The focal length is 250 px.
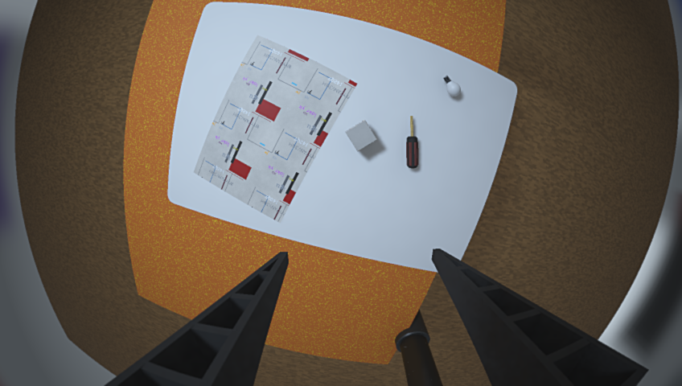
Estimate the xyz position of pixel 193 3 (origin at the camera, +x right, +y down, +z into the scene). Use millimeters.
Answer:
(-308, -395, 362)

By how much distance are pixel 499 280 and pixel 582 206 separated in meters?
0.982

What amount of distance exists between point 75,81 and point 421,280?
2821mm

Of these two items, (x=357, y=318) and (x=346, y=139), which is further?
(x=357, y=318)

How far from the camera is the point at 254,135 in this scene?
438 millimetres

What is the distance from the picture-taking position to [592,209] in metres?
1.421

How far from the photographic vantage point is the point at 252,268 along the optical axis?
0.513 m

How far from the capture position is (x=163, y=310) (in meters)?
1.708

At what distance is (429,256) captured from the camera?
1.640ft

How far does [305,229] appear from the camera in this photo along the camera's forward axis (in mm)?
485

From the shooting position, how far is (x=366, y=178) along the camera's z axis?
45.8 centimetres

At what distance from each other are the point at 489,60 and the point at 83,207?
289.2 centimetres

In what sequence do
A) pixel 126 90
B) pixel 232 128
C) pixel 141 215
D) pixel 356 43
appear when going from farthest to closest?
pixel 126 90, pixel 141 215, pixel 232 128, pixel 356 43

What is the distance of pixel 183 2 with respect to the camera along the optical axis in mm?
359

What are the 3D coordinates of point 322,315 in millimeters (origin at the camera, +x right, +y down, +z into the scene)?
(-44, 286, 544)

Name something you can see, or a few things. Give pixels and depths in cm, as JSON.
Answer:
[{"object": "block", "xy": [361, 135], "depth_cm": 40.0}, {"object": "screwdriver", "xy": [412, 148], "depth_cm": 42.2}, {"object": "bulb", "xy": [452, 87], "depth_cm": 38.8}]

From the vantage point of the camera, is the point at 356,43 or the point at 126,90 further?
the point at 126,90

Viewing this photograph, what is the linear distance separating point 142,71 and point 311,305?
2.164 feet
